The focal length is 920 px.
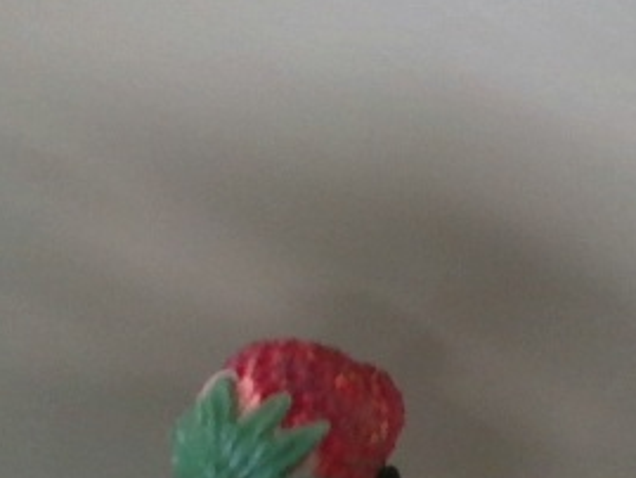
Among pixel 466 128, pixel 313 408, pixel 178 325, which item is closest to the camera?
pixel 313 408

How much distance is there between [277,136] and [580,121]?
7.3 centimetres

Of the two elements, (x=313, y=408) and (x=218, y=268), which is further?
(x=218, y=268)

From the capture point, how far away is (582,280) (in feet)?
0.739

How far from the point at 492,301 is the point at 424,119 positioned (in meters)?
0.049

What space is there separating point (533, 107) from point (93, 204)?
0.114m

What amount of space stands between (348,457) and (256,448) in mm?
15

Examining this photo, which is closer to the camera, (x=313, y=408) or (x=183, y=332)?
(x=313, y=408)

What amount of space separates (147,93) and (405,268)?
0.078 m

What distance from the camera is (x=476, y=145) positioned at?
0.723ft

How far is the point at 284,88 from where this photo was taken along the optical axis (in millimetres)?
224

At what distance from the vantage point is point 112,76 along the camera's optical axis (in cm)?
22.9

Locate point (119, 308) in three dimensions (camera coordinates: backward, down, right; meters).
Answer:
(-0.244, 0.018, -0.052)

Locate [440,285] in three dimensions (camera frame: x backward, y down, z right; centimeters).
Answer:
(-23.1, 1.1, 3.1)

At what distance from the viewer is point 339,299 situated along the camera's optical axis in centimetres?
23.5

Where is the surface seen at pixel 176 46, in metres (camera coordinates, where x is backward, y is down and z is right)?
(-0.224, -0.048, -0.035)

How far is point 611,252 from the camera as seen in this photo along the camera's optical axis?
0.223 m

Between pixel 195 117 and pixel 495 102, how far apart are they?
0.243 ft

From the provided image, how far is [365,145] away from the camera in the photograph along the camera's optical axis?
224 mm

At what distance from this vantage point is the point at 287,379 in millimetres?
146

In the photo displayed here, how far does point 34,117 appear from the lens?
0.768ft

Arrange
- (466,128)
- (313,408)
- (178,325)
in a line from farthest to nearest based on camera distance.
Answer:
(178,325) → (466,128) → (313,408)
